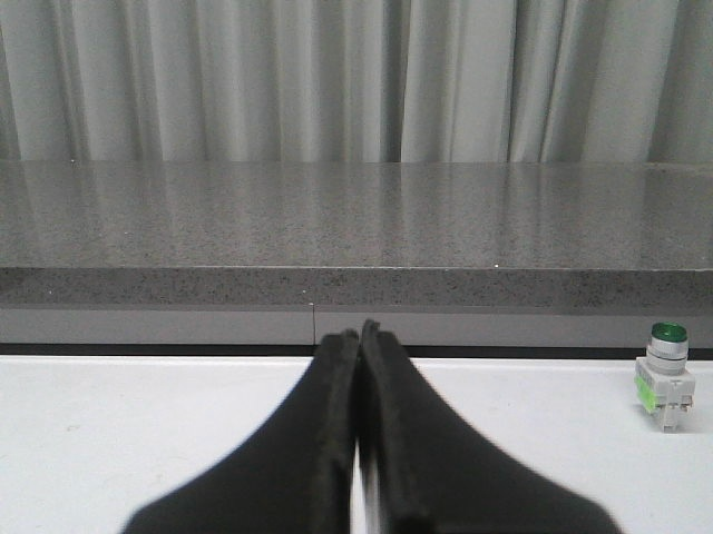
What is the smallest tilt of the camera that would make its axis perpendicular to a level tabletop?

70°

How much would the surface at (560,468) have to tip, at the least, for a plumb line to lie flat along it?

90°

